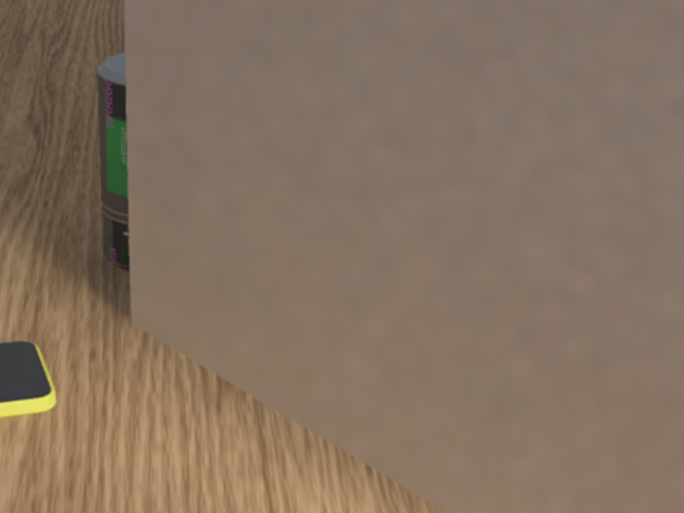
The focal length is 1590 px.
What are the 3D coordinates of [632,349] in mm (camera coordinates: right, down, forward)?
(110, 35, 607)

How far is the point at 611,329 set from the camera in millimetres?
613

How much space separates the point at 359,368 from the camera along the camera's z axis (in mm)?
737

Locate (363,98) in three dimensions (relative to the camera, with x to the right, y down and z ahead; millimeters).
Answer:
(9, -68, 690)

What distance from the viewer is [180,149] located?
80.7 cm

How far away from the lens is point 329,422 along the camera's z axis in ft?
2.510

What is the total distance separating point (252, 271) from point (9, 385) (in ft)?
0.445

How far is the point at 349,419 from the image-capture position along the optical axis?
0.752 m

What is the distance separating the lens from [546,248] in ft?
2.063

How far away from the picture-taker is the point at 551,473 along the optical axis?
65.7 cm

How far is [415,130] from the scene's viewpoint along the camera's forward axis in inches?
26.38

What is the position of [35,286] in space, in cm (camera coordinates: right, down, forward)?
(-17.9, 1.8, 92.6)

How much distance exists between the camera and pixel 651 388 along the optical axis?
23.80 inches
